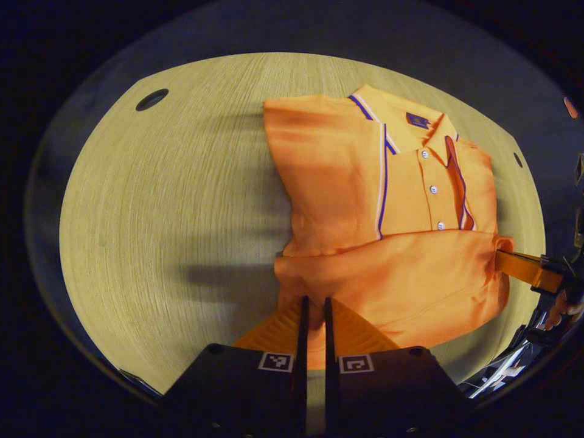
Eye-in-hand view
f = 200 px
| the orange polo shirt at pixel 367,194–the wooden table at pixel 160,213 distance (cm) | 20.6 |
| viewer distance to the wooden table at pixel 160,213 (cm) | 16.8 |
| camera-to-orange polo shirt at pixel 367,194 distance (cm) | 16.7 |
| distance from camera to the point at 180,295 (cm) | 15.2 |
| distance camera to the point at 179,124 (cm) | 19.1 |
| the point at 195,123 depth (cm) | 19.2 |
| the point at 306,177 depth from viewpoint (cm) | 17.1 |
